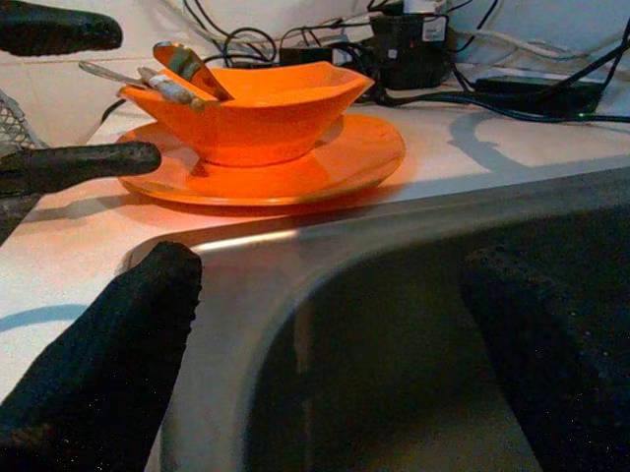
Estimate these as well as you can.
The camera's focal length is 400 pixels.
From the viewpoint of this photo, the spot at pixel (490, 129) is 15.4 inches away.
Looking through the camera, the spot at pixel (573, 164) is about 11.5 inches away.
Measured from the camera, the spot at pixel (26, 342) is 5.5 inches away.
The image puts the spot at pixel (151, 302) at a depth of 2.8 inches.
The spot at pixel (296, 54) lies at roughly 20.0 inches from the camera.
